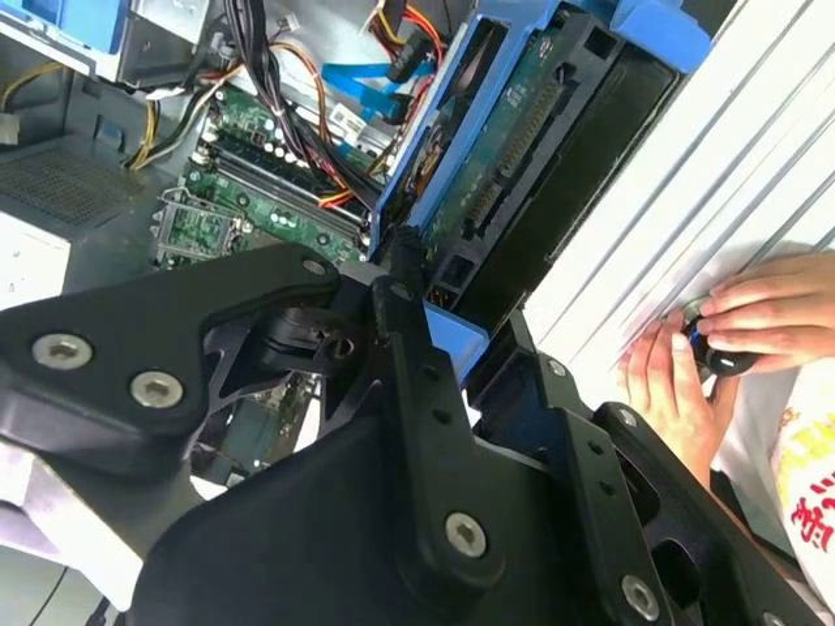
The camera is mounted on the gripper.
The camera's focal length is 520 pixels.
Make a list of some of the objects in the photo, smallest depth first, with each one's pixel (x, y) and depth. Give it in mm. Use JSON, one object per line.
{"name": "blue flat cable", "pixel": [345, 78], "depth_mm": 253}
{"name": "black cable bundle", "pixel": [247, 18], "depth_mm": 285}
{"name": "black cable bundle", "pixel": [365, 189], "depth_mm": 362}
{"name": "green circuit board", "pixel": [240, 118], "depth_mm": 411}
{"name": "green circuit board", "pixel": [266, 219], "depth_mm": 450}

